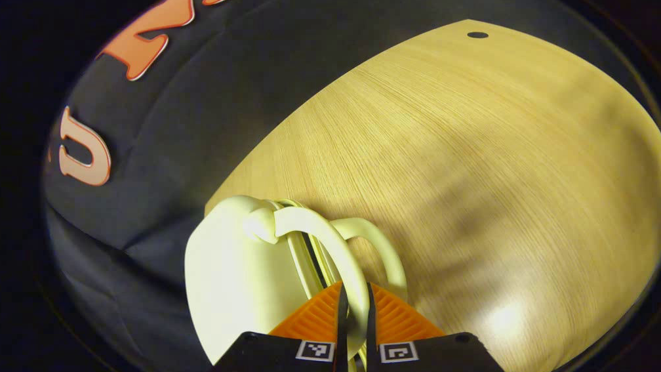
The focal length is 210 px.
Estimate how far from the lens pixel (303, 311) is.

9.2 centimeters

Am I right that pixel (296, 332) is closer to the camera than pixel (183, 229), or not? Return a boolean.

true

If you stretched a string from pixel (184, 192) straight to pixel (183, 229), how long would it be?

23.6 centimeters

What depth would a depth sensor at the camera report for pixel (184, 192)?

56.9 centimeters

